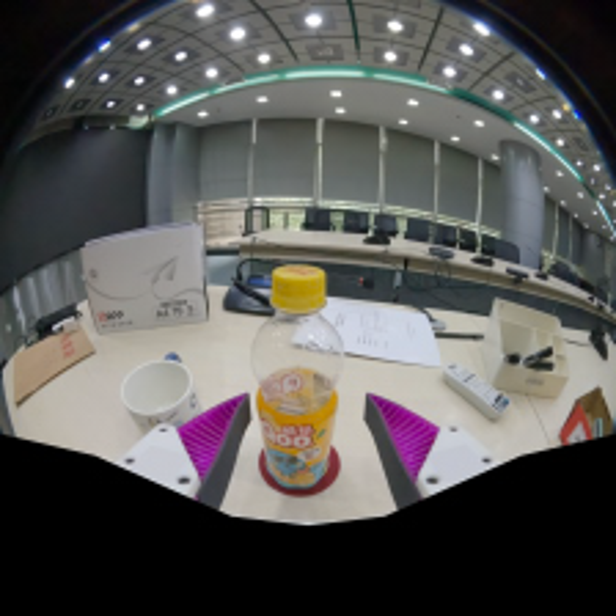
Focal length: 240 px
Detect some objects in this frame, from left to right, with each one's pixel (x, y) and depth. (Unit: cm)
white box: [144, 276]; 42.3 cm
white cup: [158, 391]; 25.8 cm
plastic bottle: [298, 356]; 12.8 cm
black office chair: [317, 218]; 437.5 cm
red round coaster: [334, 463]; 22.5 cm
black office chair: [353, 221]; 423.5 cm
black office chair: [386, 224]; 456.2 cm
white paper sheet: [397, 336]; 47.9 cm
black office chair: [416, 229]; 428.9 cm
black office chair: [446, 235]; 432.8 cm
black office chair: [468, 240]; 443.2 cm
black office chair: [488, 243]; 432.2 cm

